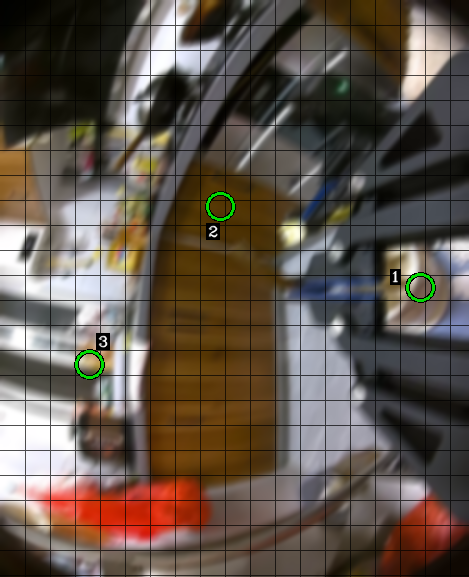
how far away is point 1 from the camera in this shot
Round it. Looks like 6 inches.
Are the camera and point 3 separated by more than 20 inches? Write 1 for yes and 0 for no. 1
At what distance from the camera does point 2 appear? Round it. Around 33 inches.
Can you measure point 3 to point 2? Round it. It comes to 48 inches.
